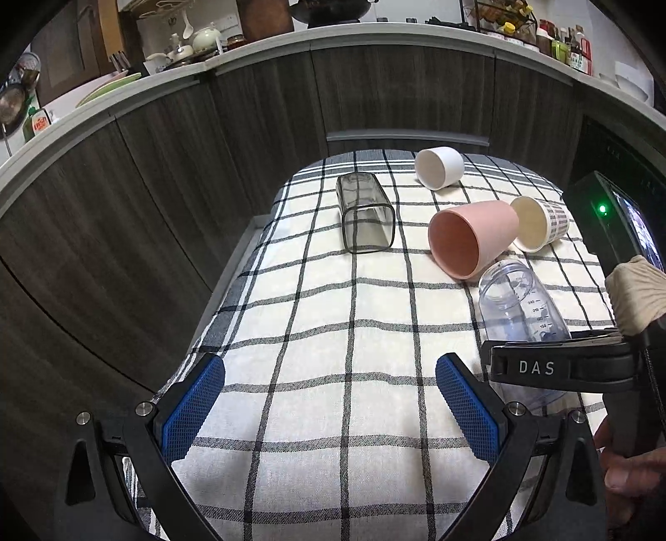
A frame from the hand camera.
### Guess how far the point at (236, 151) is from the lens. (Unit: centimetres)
84.0

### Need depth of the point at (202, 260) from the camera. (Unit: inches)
29.7

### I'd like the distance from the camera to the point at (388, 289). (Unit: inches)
10.0

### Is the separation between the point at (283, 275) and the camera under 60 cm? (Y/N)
Y.

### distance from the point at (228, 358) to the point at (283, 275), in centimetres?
11.3

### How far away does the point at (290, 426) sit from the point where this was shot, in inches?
6.6

